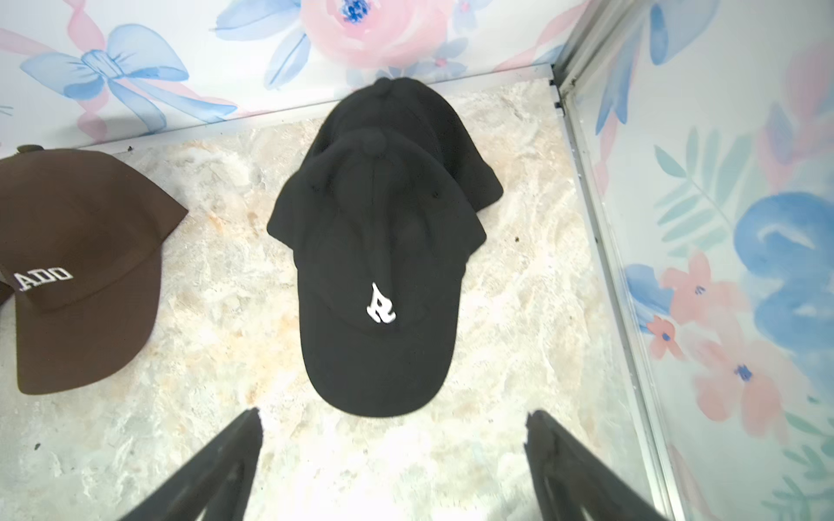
[INFO] the brown cap located at (88, 219) depth (from camera): 0.271 m
[INFO] claw alignment to the black cap located at (375, 219): 0.017 m to the left, 0.024 m up
[INFO] the black cap located at (375, 219) offset from the gripper tips along pointing direction: 0.122 m
[INFO] lateral correction for the brown cap located at (88, 219): left
